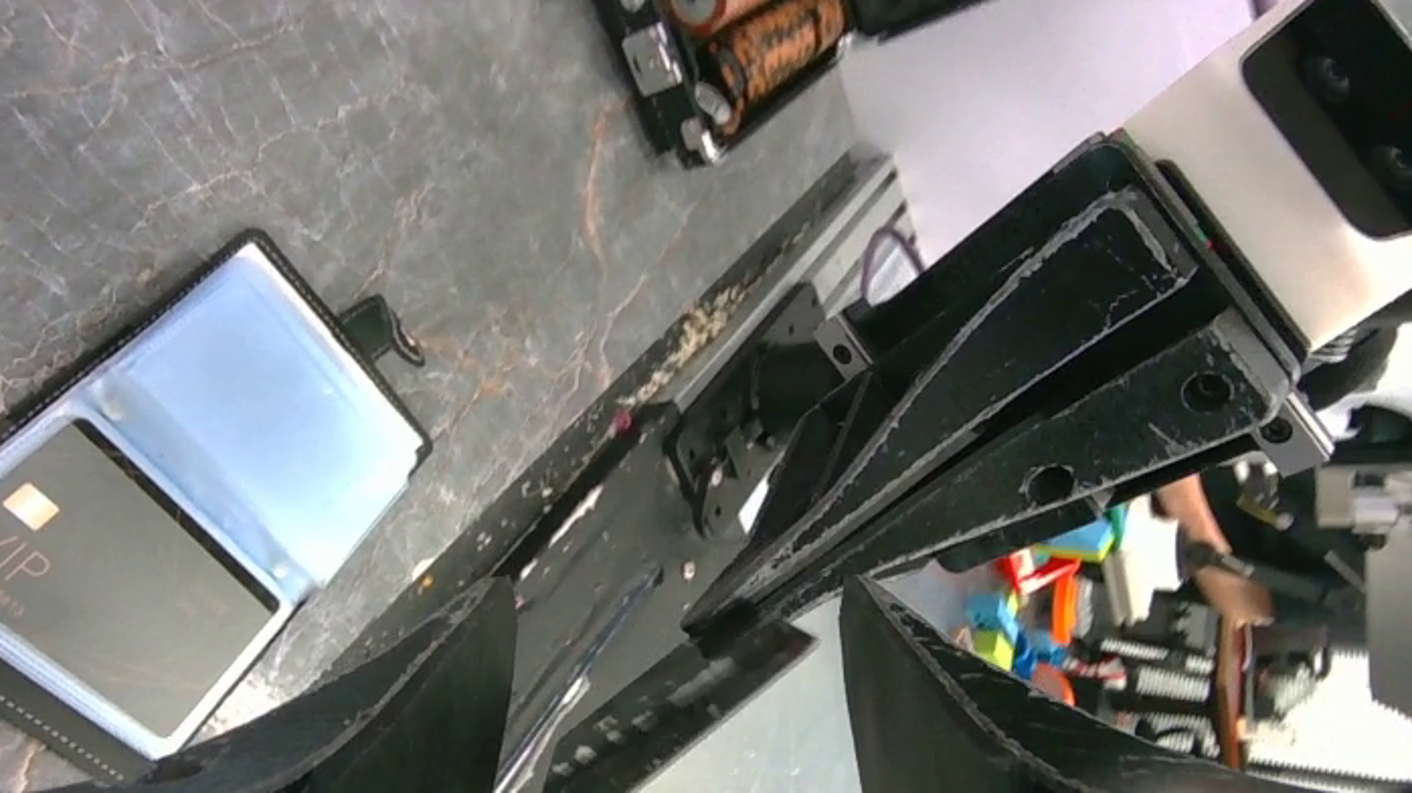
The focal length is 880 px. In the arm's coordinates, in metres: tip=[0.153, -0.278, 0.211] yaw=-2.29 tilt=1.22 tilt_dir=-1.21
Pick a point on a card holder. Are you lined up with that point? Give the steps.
Card holder: at (241, 431)
Spot straight below the gripper: (180, 580)
Gap right in the image ≈ 0.016 m
Gap up in the image ≈ 0.049 m
Image right, in the arm's axes = (cos(yaw), sin(yaw)) = (cos(-2.29), sin(-2.29)) = (-0.659, -0.752)
Image up, in the arm's axes = (-sin(yaw), cos(yaw)) = (0.752, -0.659)
Move = gap right × image right + gap up × image up = 0.016 × (-0.659, -0.752) + 0.049 × (0.752, -0.659) = (0.026, -0.044) m
Target = tip + move = (0.153, -0.278) + (0.026, -0.044) = (0.179, -0.322) m
Length of the move = √(0.026² + (-0.044)²) = 0.051 m
Lined up (within 0.02 m)? 0.051 ≥ 0.02, so no
